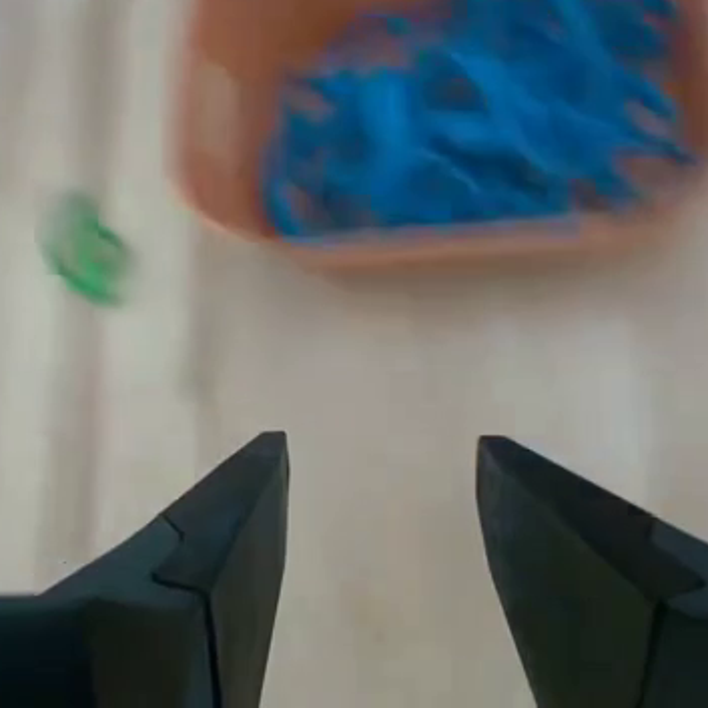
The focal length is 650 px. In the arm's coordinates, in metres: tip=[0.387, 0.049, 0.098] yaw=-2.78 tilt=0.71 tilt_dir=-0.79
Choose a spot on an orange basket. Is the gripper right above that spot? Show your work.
Orange basket: pixel (263, 27)
Where the gripper would land: (466, 494)
Offset right in the picture ≈ -0.051 m
Offset up in the picture ≈ 0.150 m
Picture right, in the arm's axes = (cos(yaw), sin(yaw)) = (cos(-2.78), sin(-2.78)) = (-0.935, -0.354)
Picture up, in the arm's axes = (-sin(yaw), cos(yaw)) = (0.354, -0.935)
Move = offset right × picture right + offset up × picture up = -0.051 × (-0.935, -0.354) + 0.150 × (0.354, -0.935) = (0.101, -0.122) m
Target = tip + move = (0.387, 0.049) + (0.101, -0.122) = (0.488, -0.073) m
Length of the move = √(0.101² + (-0.122)²) = 0.158 m
Lined up (within 0.02 m)? 0.158 ≥ 0.02, so no
